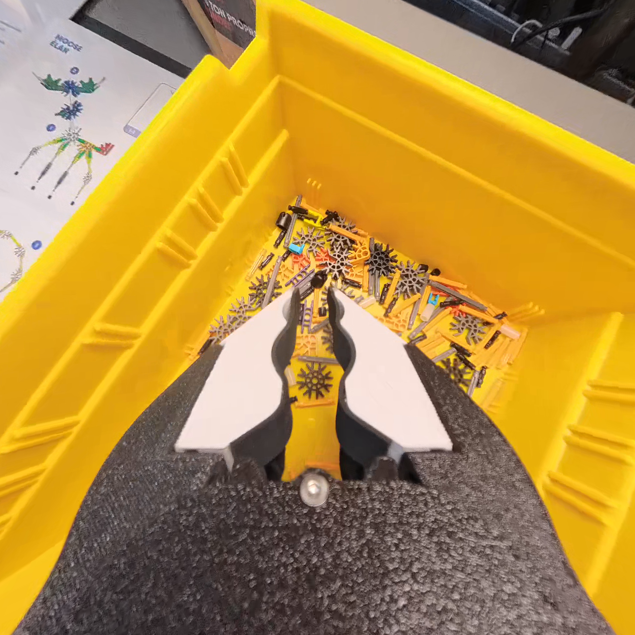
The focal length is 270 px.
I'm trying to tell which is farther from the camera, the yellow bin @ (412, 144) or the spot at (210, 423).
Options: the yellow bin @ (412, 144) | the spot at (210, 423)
the yellow bin @ (412, 144)
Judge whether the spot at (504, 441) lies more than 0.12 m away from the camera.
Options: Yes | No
No
